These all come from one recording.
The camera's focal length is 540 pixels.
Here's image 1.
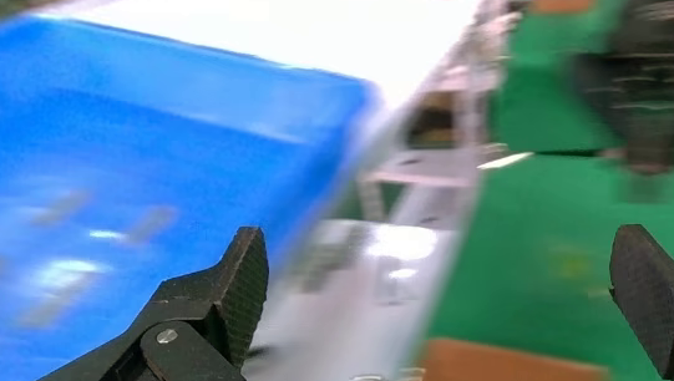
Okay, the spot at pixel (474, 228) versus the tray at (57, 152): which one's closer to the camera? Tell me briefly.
The tray at (57, 152).
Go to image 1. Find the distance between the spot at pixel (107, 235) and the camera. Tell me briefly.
Estimated at 39.1 cm.
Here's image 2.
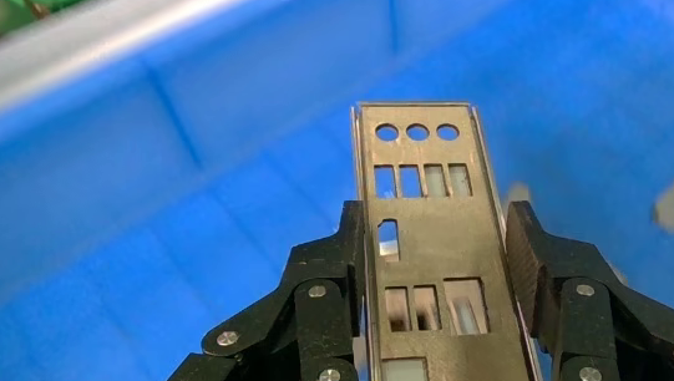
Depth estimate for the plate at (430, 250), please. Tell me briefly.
Estimated at 16.7 cm.
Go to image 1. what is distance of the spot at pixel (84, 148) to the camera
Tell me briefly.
48.3 cm, roughly.
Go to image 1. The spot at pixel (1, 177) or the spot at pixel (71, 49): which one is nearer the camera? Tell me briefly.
Going with the spot at pixel (1, 177).
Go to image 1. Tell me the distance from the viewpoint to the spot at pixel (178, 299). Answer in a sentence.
It's about 12.4 cm away.
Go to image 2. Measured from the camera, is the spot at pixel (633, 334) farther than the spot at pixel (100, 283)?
No
